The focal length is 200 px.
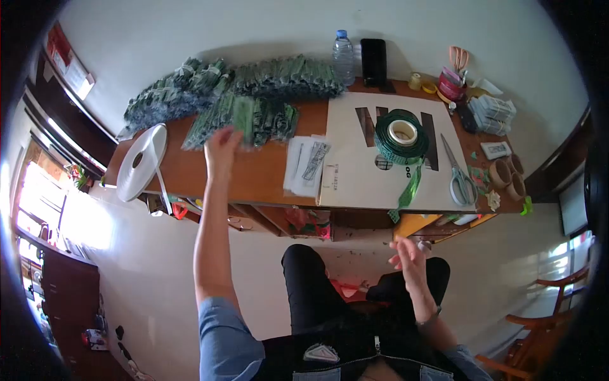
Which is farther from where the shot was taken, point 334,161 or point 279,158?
point 279,158

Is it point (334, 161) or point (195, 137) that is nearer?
point (334, 161)

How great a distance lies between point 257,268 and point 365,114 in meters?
0.92

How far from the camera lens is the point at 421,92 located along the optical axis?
51.8 cm

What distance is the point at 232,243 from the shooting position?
1.00 meters

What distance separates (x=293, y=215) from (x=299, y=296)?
1.426 feet

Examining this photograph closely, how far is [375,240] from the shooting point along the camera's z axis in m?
1.09

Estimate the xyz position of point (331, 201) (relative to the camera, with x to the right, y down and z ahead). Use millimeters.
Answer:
(61, 34, 417)

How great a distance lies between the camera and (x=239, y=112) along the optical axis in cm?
40.8

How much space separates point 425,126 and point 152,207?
1.51 m

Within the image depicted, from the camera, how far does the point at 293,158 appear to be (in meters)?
0.48

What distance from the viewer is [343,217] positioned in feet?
3.62

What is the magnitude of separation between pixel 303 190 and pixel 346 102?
1.000ft

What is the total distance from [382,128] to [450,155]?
206 mm

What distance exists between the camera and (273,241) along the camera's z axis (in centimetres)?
115.5

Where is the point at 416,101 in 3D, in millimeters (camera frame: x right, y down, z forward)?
(364, -275, 509)

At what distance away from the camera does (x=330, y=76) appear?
20.61 inches

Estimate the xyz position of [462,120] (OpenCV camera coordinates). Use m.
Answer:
(0.518, -0.214, 0.448)

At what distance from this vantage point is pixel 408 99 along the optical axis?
511 millimetres

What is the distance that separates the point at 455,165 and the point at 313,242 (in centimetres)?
88.6
